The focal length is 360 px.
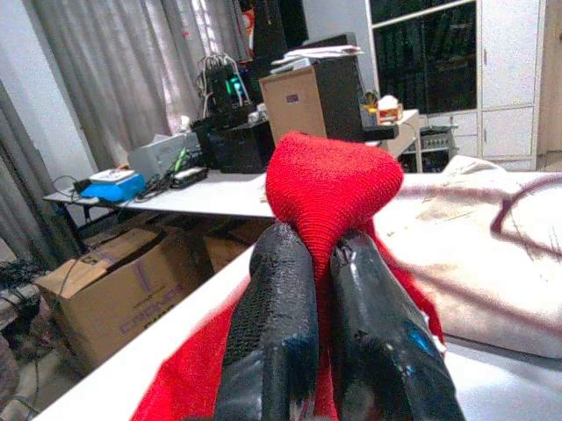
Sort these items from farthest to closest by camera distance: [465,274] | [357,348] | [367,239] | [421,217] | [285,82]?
1. [285,82]
2. [421,217]
3. [465,274]
4. [367,239]
5. [357,348]

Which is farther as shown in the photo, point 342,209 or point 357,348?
point 342,209

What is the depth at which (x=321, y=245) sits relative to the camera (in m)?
0.079

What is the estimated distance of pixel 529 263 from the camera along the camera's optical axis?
47.7 cm

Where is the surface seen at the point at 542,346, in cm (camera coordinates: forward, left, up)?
(39.0, -28.4, -14.7)

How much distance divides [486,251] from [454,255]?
7.3cm

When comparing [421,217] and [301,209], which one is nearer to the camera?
[301,209]

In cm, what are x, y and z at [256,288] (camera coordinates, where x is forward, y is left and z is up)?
(6.7, 0.5, -1.4)

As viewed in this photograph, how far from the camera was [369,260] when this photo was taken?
72mm

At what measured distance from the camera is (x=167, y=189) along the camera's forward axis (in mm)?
1469

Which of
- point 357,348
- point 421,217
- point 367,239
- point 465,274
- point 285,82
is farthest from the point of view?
point 285,82

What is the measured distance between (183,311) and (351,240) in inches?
24.79

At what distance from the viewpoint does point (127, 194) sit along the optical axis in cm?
143.8

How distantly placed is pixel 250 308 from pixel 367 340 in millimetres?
21

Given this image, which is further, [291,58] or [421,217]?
[291,58]

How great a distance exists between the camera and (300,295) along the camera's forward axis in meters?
0.065

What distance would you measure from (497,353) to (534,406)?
0.234 feet

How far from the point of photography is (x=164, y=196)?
1.401m

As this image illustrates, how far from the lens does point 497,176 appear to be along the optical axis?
0.604 metres

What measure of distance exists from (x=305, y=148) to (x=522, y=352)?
45.5 cm

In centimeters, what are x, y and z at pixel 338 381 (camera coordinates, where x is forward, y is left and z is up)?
(6.7, -1.1, -3.2)

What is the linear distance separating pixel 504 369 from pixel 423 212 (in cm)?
28.8

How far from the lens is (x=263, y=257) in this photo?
7.4 centimetres
